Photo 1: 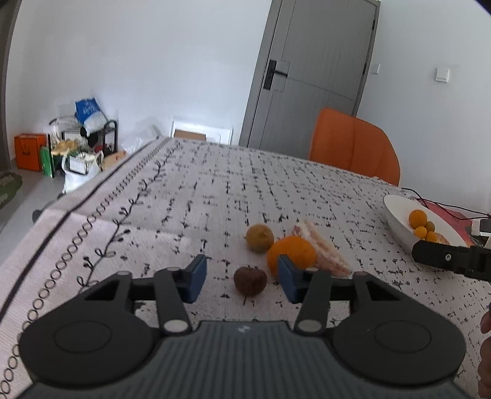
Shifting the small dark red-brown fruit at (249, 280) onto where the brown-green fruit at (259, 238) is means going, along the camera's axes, 10 millimeters right, 25 millimeters up and 50 millimeters forward.
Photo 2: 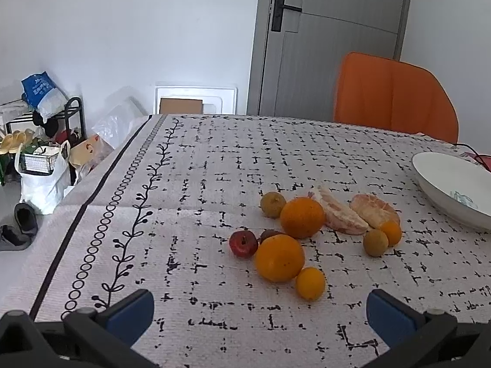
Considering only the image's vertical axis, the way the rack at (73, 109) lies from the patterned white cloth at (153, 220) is up.
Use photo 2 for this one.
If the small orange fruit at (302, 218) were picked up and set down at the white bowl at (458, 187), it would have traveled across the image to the right.
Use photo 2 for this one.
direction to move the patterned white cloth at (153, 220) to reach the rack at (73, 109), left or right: left
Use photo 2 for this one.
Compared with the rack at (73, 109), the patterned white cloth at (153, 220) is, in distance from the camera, closer.
